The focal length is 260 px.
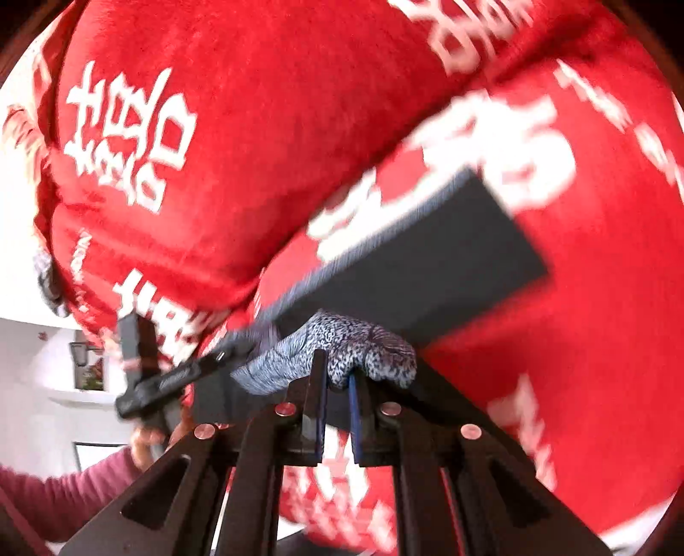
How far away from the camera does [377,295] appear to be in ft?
0.865

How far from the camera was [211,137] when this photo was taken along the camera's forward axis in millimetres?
243

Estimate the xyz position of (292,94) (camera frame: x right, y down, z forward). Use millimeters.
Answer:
(-44, -200, 208)

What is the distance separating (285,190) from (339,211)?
78 millimetres

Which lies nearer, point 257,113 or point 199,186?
point 257,113

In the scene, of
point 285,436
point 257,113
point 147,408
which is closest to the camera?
point 285,436

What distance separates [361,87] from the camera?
20.5 centimetres

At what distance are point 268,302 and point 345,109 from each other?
32.7 cm

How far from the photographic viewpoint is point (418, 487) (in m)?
0.046

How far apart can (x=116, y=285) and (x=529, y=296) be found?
2.411 feet

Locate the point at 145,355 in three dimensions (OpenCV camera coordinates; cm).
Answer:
(-18.9, 6.4, 20.4)

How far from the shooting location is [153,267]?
0.456 m

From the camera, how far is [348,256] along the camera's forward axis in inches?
12.26

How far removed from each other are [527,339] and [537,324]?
1.3cm

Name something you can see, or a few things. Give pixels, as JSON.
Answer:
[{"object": "pink sleeve", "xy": [64, 492]}]

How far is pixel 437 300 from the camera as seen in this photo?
0.697ft

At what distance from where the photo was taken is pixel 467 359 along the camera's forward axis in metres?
0.181

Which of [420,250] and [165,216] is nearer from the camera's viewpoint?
[420,250]
